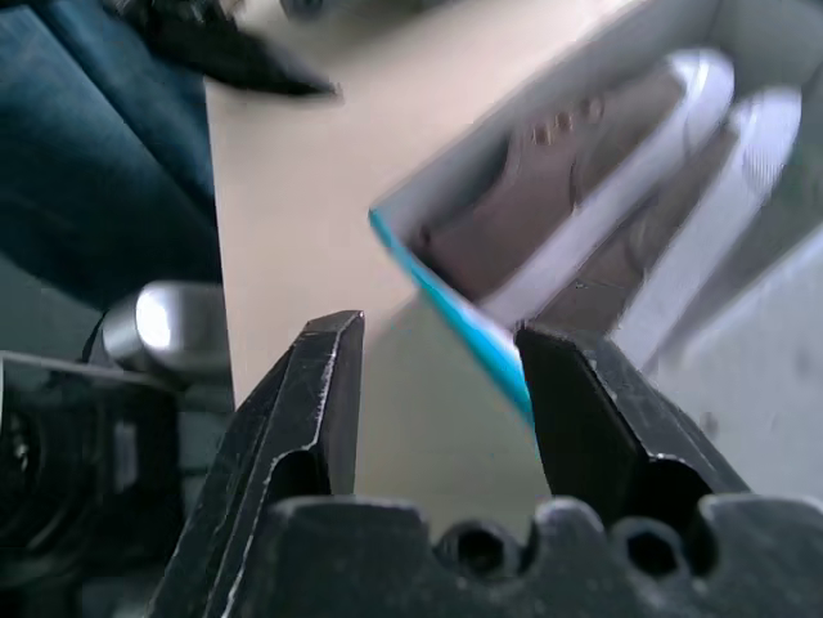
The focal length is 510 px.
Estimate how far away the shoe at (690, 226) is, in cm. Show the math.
True size ~ 3.8 cm
Opposite edges: (655, 195), (724, 257)
Size in pixels = sqrt((724 - 655)**2 + (257 - 195)**2) = 93 px
Depth = focal length * true size / size in pixels = 510 * 3.8 / 93 = 20.8 cm
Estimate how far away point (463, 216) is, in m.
0.228
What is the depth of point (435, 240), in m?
0.225
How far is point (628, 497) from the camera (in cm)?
6.5
